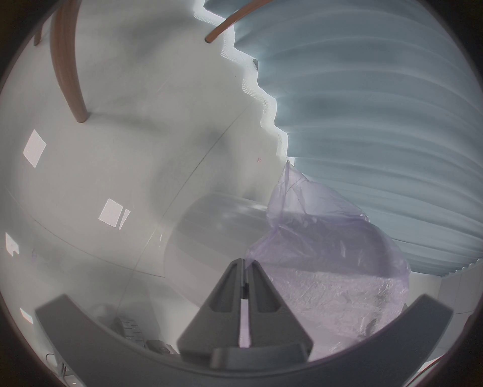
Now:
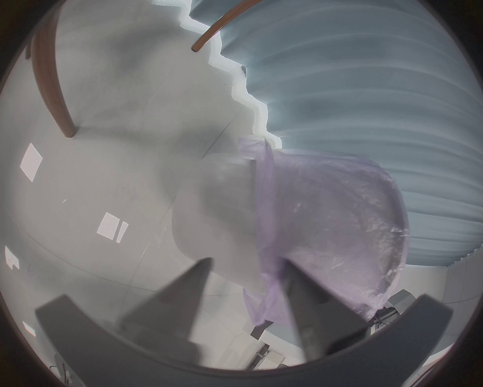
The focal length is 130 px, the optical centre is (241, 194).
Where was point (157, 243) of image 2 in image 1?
[162, 229]
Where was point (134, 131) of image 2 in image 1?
[145, 119]
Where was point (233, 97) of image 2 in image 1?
[244, 90]
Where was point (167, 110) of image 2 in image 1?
[178, 100]
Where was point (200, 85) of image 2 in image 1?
[212, 76]
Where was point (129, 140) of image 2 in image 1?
[139, 128]
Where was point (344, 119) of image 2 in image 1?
[351, 120]
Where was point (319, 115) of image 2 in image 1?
[327, 114]
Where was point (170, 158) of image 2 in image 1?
[179, 147]
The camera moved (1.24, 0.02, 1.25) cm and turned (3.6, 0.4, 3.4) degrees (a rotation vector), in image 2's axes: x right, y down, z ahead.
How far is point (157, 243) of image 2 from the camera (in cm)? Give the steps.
Match in image 1: (162, 229)
Lens distortion: too large to triangulate
Estimated depth ≈ 31.0 cm
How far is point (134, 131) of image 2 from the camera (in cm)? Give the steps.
Match in image 1: (145, 119)
Lens distortion: too large to triangulate
Estimated depth ≈ 23.7 cm
